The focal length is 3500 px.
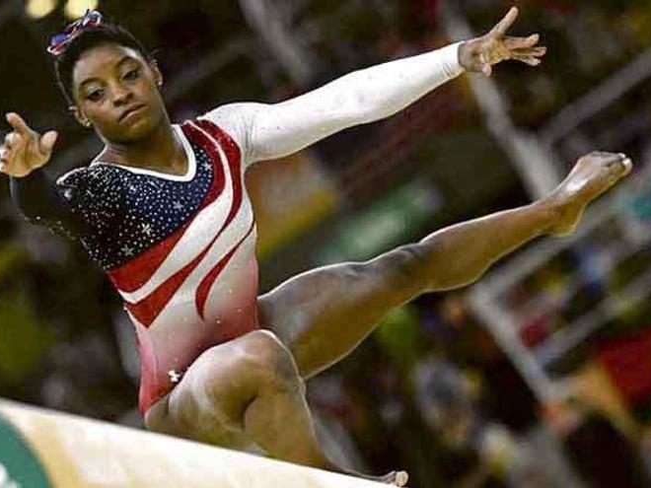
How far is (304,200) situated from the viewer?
16496 mm

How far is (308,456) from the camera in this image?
7756 mm

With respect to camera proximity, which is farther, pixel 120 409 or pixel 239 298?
pixel 120 409

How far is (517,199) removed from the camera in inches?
655

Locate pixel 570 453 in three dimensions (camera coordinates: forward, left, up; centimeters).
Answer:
(1507, -105, -90)

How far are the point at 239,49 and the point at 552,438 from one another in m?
2.92

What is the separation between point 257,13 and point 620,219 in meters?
2.29

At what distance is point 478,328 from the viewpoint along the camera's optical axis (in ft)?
52.4

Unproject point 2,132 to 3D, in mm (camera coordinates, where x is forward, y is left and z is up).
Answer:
(7892, 728, 251)

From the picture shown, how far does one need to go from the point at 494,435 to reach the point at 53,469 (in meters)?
10.2

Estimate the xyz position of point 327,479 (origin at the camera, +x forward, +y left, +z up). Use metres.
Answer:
(6.59, 0.00, -0.44)

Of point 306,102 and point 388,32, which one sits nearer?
point 306,102

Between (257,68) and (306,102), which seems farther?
(257,68)

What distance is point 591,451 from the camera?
590 inches

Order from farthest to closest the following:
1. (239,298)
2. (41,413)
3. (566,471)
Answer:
(566,471)
(239,298)
(41,413)

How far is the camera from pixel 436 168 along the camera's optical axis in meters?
16.6

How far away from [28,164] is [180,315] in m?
0.79

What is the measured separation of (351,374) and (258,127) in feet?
24.0

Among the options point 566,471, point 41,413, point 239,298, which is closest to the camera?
point 41,413

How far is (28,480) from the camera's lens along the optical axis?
543cm

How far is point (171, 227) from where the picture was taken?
8.21 metres

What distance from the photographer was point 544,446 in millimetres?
15265

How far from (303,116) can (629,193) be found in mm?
7458
